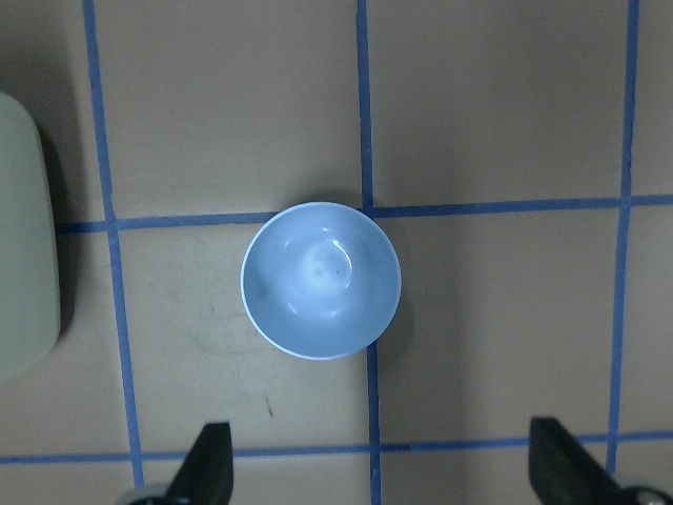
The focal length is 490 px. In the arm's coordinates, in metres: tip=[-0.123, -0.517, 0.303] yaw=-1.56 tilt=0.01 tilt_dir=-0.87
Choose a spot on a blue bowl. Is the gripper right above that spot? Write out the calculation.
Blue bowl: at (321, 278)
Where the gripper would land: (352, 281)
Gap right in the picture ≈ -0.030 m
Gap up in the picture ≈ 0.002 m
Picture right, in the arm's axes = (cos(yaw), sin(yaw)) = (cos(-1.56), sin(-1.56)) = (0.011, -1.000)
Picture up, in the arm's axes = (-sin(yaw), cos(yaw)) = (1.000, 0.011)
Move = gap right × picture right + gap up × picture up = -0.030 × (0.011, -1.000) + 0.002 × (1.000, 0.011) = (0.002, 0.030) m
Target = tip + move = (-0.123, -0.517) + (0.002, 0.030) = (-0.121, -0.487) m
Distance to move = √(0.002² + 0.030²) = 0.030 m
Lined up (within 0.02 m)? 0.030 ≥ 0.02, so no
